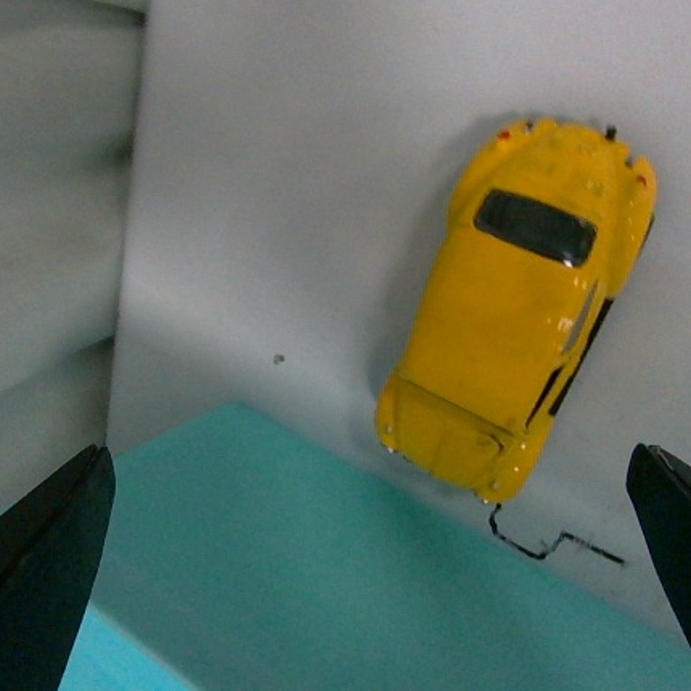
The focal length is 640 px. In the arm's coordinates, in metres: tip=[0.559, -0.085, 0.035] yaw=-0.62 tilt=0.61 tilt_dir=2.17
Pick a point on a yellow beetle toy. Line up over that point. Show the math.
Yellow beetle toy: pixel (519, 306)
Where the gripper would land: (479, 340)
Gap right in the picture ≈ 0.007 m
Gap up in the picture ≈ 0.010 m
Picture right, in the arm's axes = (cos(yaw), sin(yaw)) = (cos(-0.62), sin(-0.62)) = (0.814, -0.581)
Picture up, in the arm's axes = (-sin(yaw), cos(yaw)) = (0.581, 0.814)
Move = gap right × picture right + gap up × picture up = 0.007 × (0.814, -0.581) + 0.010 × (0.581, 0.814) = (0.012, 0.004) m
Target = tip + move = (0.559, -0.085) + (0.012, 0.004) = (0.571, -0.081) m
Distance to move = √(0.012² + 0.004²) = 0.013 m
Lined up already (within 0.02 m)? 0.013 < 0.02, so yes
